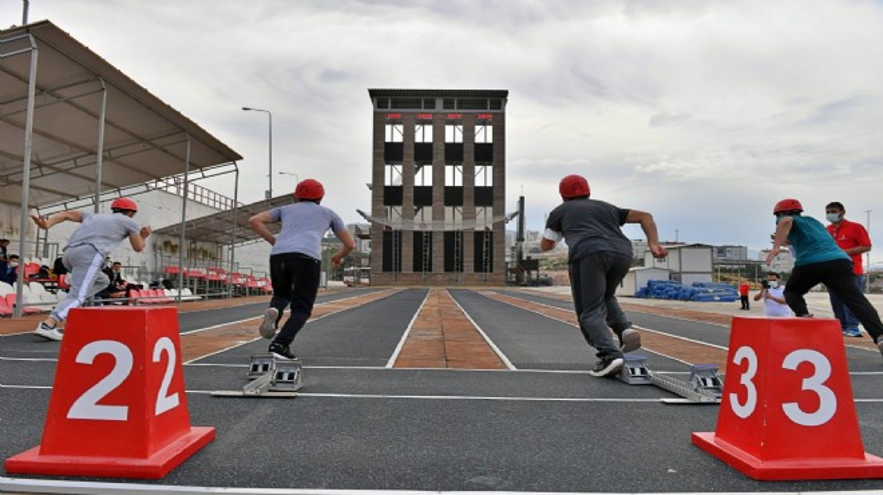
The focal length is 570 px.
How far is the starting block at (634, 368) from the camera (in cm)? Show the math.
Edges: (619, 374), (652, 373)
True size ≈ 27.8 cm
Size in pixels = √((652 − 619)² + (374 − 373)²) = 33 px
Depth = focal length × true size ÷ size in pixels = 570 × 27.8 ÷ 33 = 480.2 cm
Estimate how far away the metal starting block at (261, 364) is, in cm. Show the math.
Edges: (248, 365), (275, 365)
True size ≈ 21.9 cm
Size in pixels = 275 − 248 = 27 px
Depth = focal length × true size ÷ size in pixels = 570 × 21.9 ÷ 27 = 462.3 cm
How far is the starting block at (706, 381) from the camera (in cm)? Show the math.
Edges: (708, 364), (708, 398)
True size ≈ 25.8 cm
Size in pixels = 398 − 364 = 34 px
Depth = focal length × true size ÷ size in pixels = 570 × 25.8 ÷ 34 = 432.5 cm
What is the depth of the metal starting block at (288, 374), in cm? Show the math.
Edges: (270, 381), (302, 381)
True size ≈ 23.8 cm
Size in pixels = 302 − 270 = 32 px
Depth = focal length × true size ÷ size in pixels = 570 × 23.8 ÷ 32 = 423.9 cm
